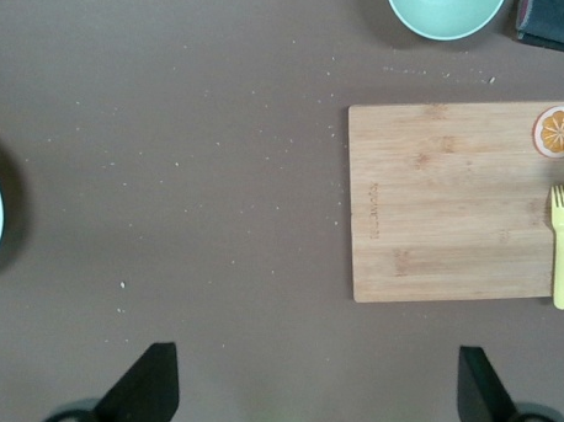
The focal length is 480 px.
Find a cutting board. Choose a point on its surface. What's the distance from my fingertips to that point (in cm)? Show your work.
Where the fingertips would meet: pixel (322, 357), depth ≈ 16.4 cm
Cutting board: pixel (451, 179), depth ≈ 54.0 cm
Ahead = object depth − fingertip depth = 54.0 − 16.4 = 37.6 cm
Right of the fingertips ≈ 12.1 cm
Down from the fingertips ≈ -6.6 cm
Distance = √(ahead² + right² + down²) = √(37.6² + 12.1² + (-6.6)²) = 40.0 cm
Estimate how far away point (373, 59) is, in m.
0.521
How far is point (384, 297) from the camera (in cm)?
58.1
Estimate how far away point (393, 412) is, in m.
0.643
